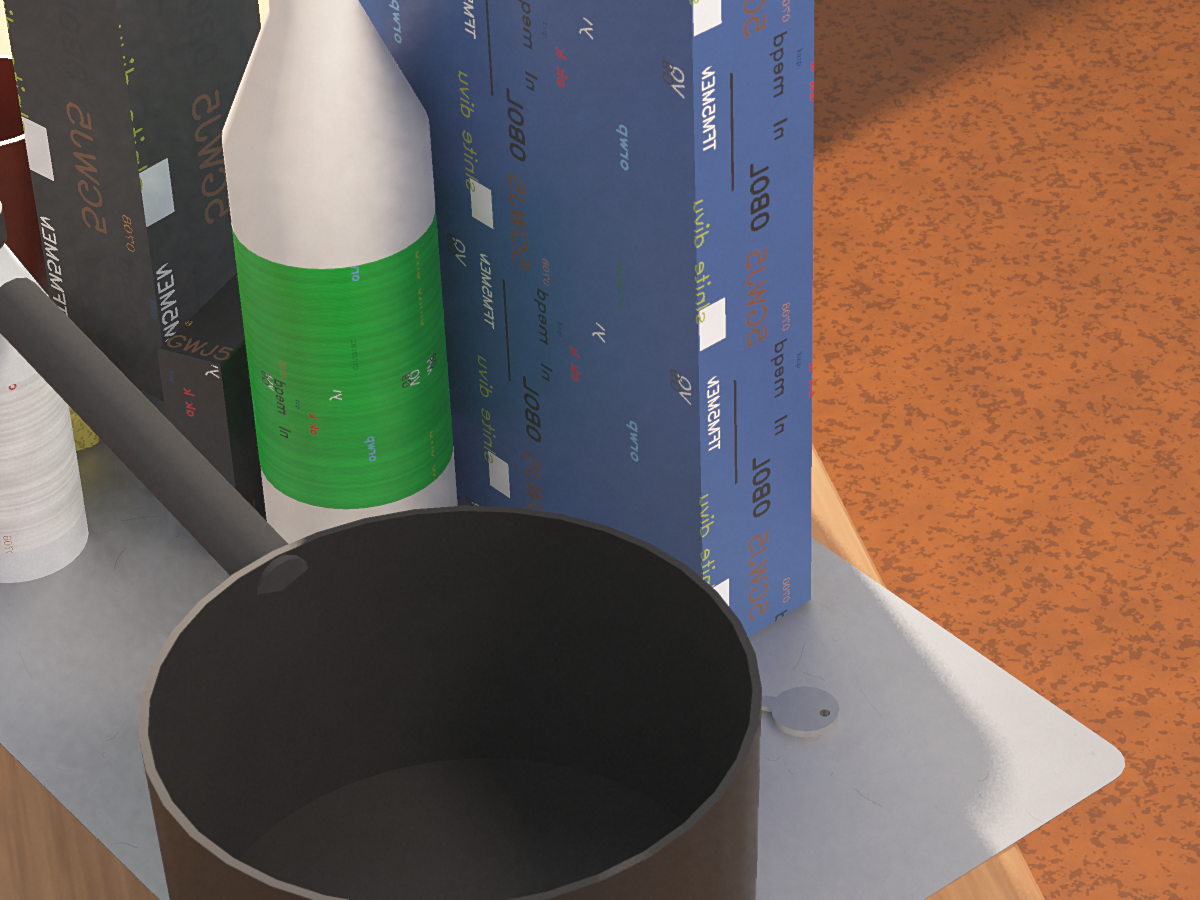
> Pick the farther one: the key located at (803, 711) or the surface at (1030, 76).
surface at (1030, 76)
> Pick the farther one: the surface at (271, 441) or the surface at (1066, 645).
surface at (1066, 645)
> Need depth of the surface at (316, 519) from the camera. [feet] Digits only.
4.2
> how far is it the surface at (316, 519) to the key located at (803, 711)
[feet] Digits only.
0.7
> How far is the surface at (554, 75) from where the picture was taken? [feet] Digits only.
3.8
